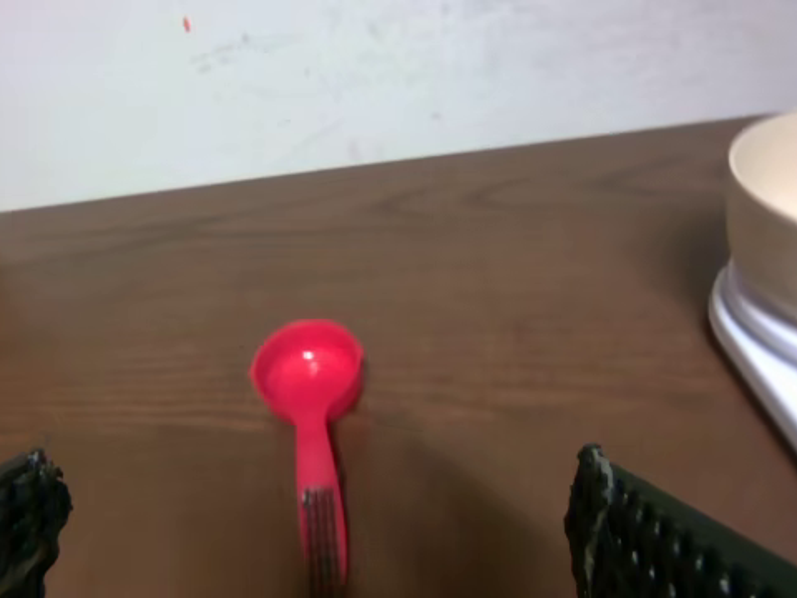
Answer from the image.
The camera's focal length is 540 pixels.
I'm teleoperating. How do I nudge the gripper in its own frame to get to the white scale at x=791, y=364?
right: 232 mm, down: 73 mm and forward: 153 mm
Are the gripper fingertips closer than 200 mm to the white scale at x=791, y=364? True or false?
false
